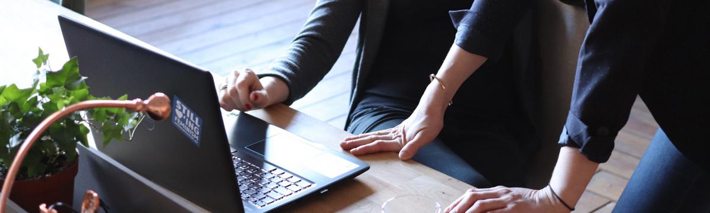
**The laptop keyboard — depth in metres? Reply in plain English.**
The depth of the laptop keyboard is 2.29 meters.

